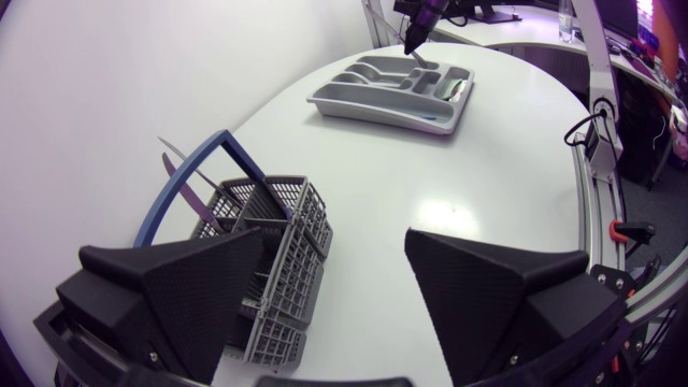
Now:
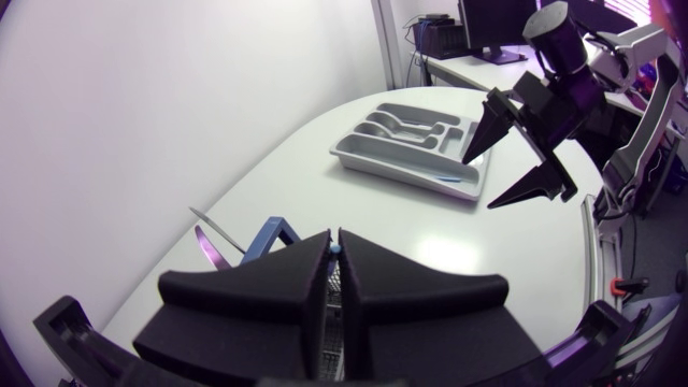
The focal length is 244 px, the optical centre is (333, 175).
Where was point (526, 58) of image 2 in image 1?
[519, 18]
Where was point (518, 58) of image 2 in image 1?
[512, 18]
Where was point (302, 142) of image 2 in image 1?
[287, 99]
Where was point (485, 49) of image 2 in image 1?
[477, 9]
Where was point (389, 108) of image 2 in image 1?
[369, 60]
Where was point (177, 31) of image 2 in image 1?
[162, 8]
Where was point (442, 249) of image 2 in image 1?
[415, 181]
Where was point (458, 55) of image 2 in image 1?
[449, 16]
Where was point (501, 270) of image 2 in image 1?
[481, 202]
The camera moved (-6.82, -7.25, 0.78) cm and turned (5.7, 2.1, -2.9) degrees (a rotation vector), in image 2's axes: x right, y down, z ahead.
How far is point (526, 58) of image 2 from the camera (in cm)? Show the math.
Same point in image 1: (519, 18)
Lens distortion: too large to triangulate
Depth by eye ~ 101.2 cm
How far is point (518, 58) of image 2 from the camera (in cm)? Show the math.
Same point in image 1: (512, 18)
Lens distortion: too large to triangulate
Depth by eye ~ 101.0 cm
